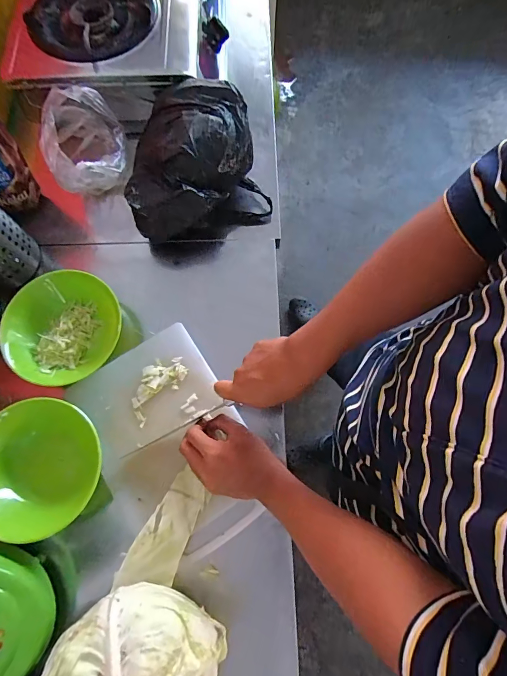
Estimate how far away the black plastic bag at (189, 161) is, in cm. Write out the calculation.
Opposite edges: (198, 78), (198, 239)
Physical size ~ 26.3 cm
Apparent size = 239 - 78 = 161 px
Focal length ~ 360 px
Depth = focal length * physical size / apparent size = 360 * 26.3 / 161 = 58.8 cm
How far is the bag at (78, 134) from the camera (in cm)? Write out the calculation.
Opposite edges: (82, 86), (82, 195)
Physical size ~ 17.8 cm
Apparent size = 195 - 86 = 109 px
Depth = focal length * physical size / apparent size = 360 * 17.8 / 109 = 58.8 cm
